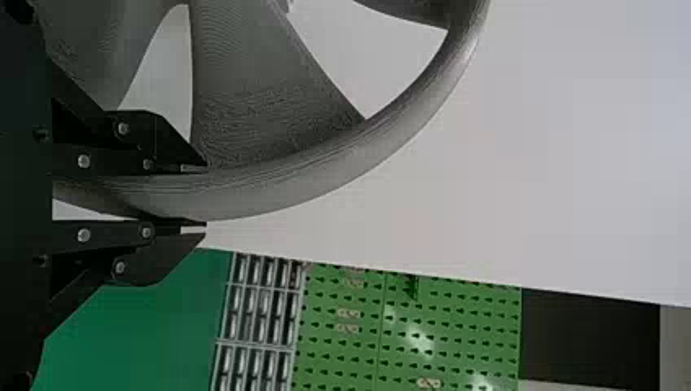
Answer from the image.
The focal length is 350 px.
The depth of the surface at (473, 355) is 46.0 inches.
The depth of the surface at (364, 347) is 45.6 inches.
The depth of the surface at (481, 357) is 46.0 inches.
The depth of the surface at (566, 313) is 49.4 inches.
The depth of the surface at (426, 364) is 45.5 inches.
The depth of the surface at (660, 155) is 15.8 inches.
